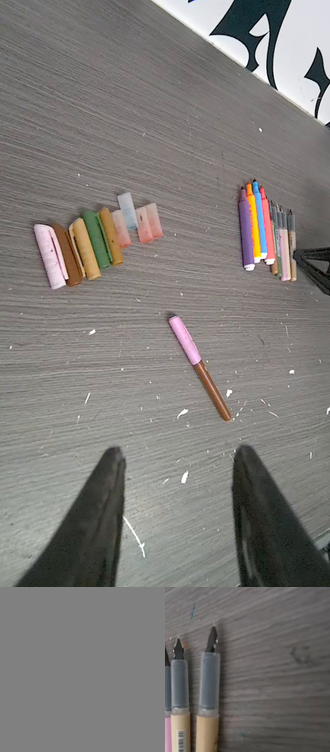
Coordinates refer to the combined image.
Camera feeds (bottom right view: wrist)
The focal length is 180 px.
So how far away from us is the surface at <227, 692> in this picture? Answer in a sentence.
The camera sees the surface at <227, 692> at a depth of 9 centimeters.
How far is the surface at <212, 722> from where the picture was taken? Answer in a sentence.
From where the picture was taken, the surface at <212, 722> is about 9 centimeters away.
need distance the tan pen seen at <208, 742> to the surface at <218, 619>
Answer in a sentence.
Taking depth into account, the tan pen seen at <208, 742> and the surface at <218, 619> are 6 centimeters apart.
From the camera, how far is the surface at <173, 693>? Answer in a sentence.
The surface at <173, 693> has a depth from the camera of 10 centimeters.
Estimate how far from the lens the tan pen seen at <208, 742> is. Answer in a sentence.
The tan pen seen at <208, 742> appears at a camera distance of 9 centimeters.
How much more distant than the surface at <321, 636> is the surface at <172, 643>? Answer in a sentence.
Along the optical axis, the surface at <172, 643> lies beyond the surface at <321, 636> by 4 centimeters.
